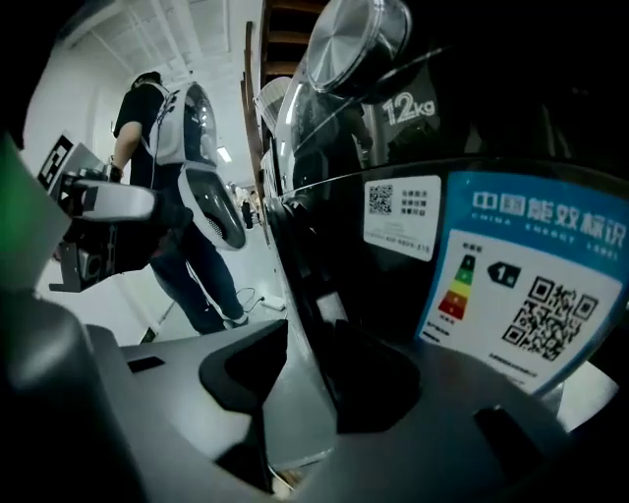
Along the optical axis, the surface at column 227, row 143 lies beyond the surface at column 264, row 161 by 2.018 m.
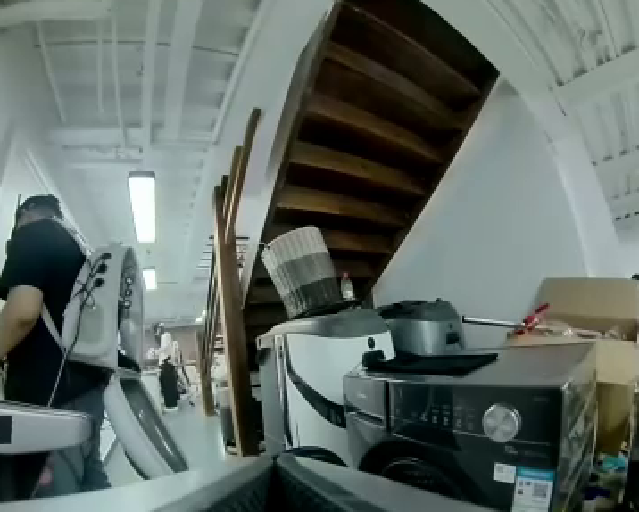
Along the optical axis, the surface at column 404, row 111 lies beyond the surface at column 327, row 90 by 0.237 m.
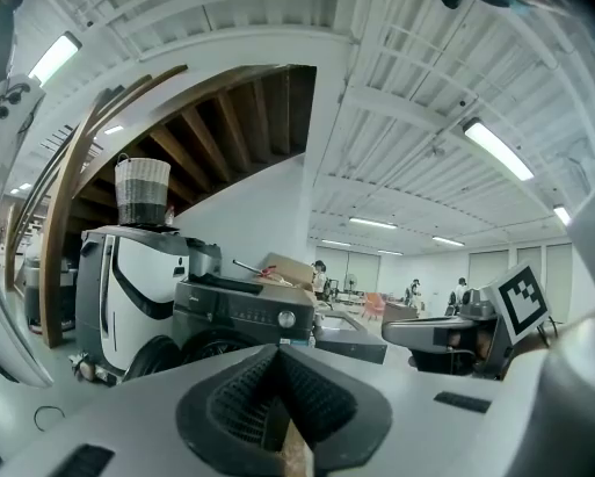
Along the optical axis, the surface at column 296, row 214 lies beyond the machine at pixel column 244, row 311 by 1.645 m.
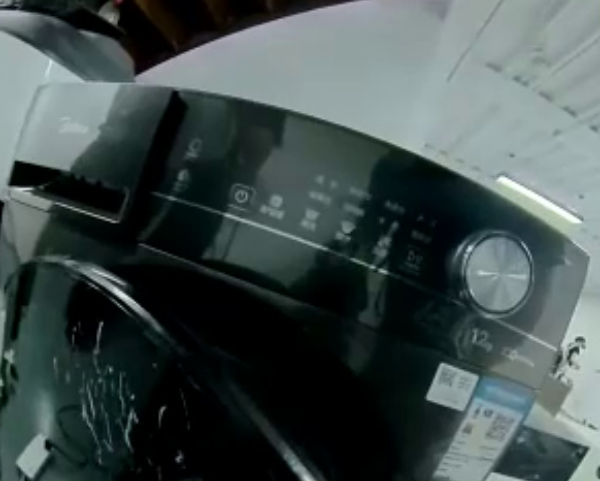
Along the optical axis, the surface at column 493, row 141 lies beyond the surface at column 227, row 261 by 2.887 m.
